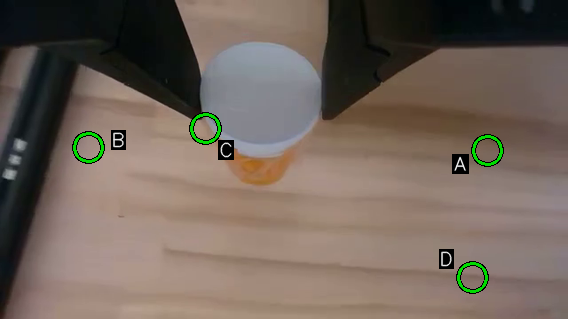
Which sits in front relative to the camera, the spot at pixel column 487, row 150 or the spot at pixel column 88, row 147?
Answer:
The spot at pixel column 88, row 147
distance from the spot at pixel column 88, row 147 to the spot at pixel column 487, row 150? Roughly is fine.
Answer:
Around 34 cm
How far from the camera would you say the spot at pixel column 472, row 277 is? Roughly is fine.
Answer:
Around 23 cm
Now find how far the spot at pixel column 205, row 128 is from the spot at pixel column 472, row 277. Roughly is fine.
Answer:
Around 25 cm
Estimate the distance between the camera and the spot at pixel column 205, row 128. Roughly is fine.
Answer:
Around 24 cm
